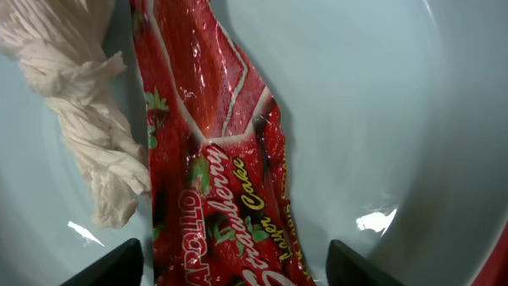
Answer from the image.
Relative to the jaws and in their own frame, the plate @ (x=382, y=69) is 0.049 m to the right, 0.059 m up and 0.021 m forward.
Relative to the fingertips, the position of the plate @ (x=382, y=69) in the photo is higher.
